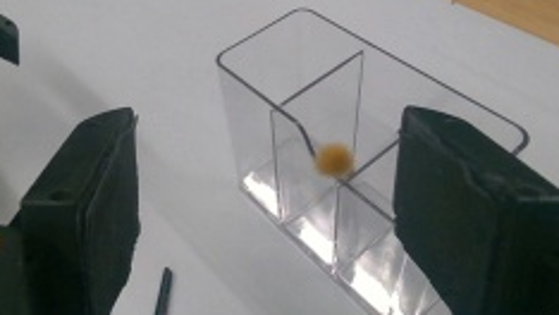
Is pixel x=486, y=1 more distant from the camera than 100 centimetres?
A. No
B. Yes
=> A
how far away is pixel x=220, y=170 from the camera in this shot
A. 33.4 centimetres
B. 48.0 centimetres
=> A
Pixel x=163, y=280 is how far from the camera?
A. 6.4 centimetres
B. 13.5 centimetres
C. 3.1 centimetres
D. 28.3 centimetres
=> D
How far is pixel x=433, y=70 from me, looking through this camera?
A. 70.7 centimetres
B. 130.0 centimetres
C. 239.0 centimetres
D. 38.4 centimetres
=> D
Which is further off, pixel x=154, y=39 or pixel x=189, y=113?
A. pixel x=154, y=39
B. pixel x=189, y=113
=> A
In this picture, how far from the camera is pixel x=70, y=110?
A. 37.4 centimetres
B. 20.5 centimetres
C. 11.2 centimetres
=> A
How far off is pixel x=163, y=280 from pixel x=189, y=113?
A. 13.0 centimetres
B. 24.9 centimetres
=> A
